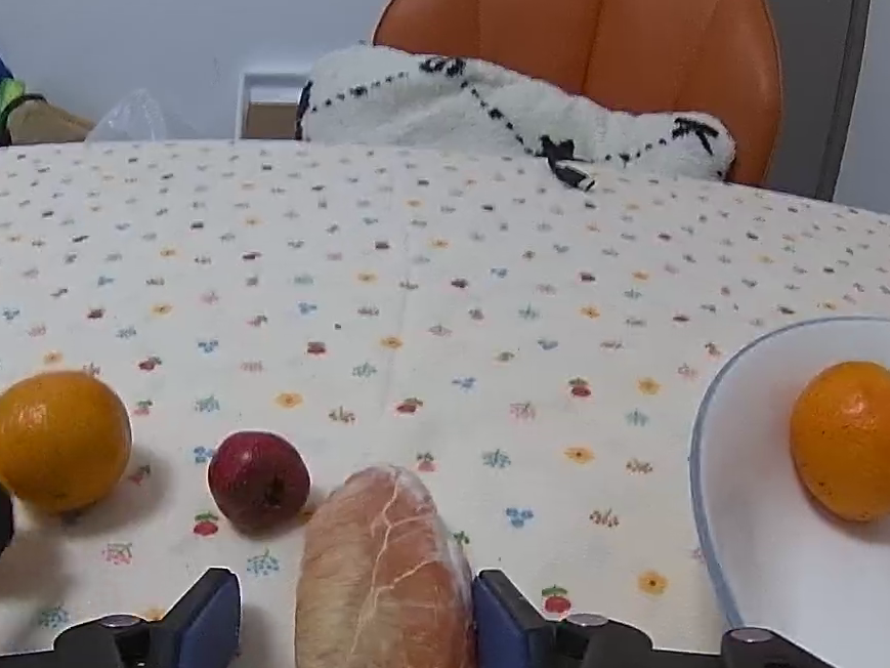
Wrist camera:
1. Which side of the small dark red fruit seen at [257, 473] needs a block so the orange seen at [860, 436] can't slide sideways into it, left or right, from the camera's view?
right
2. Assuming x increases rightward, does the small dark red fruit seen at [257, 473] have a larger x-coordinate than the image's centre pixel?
no
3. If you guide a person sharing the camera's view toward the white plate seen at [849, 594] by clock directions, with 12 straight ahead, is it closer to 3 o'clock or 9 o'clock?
3 o'clock
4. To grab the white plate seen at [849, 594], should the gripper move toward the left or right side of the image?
right
